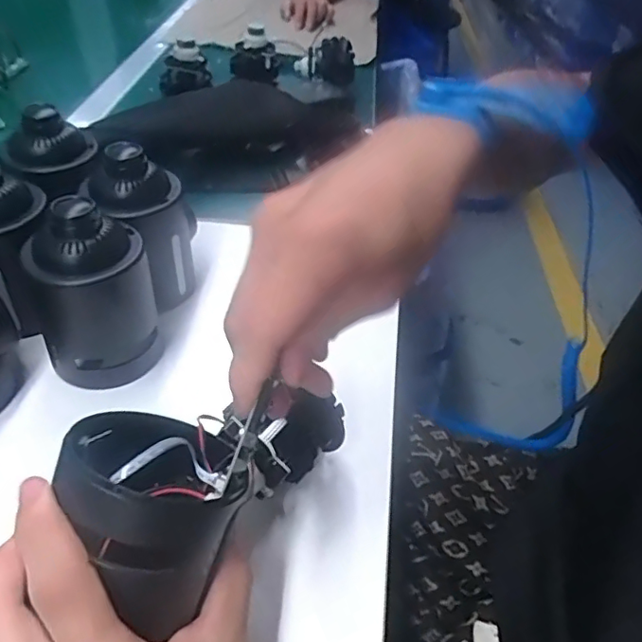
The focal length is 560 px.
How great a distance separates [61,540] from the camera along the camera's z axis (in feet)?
0.636

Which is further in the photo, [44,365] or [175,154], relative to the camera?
[175,154]

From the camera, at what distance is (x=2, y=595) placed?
210mm

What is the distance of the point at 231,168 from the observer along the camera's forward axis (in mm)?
647

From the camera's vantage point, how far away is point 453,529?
422mm

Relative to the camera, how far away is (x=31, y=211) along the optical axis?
0.387 metres

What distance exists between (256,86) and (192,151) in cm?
15.0

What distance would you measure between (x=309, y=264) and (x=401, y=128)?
100mm

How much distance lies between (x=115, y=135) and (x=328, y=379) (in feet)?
1.427

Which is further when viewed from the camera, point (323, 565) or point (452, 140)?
point (323, 565)

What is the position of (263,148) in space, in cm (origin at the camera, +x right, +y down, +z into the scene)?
(-7.0, -21.1, 67.9)

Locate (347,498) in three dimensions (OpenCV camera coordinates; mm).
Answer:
(16, 108, 338)

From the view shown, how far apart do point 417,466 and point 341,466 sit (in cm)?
9.6

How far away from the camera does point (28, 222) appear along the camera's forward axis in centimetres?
37.5

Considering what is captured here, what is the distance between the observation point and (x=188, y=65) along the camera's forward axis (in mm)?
732

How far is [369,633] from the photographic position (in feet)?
0.939

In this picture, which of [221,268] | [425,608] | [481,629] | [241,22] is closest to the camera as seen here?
[481,629]

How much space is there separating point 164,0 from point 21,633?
4.318 ft

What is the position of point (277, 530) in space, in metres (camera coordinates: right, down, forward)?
(-0.025, 0.121, 0.322)

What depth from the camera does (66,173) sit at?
43.2 centimetres

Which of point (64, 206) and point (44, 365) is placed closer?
point (64, 206)

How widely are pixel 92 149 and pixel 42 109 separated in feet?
0.148

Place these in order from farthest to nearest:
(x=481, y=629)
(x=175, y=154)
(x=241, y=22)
1. (x=241, y=22)
2. (x=175, y=154)
3. (x=481, y=629)
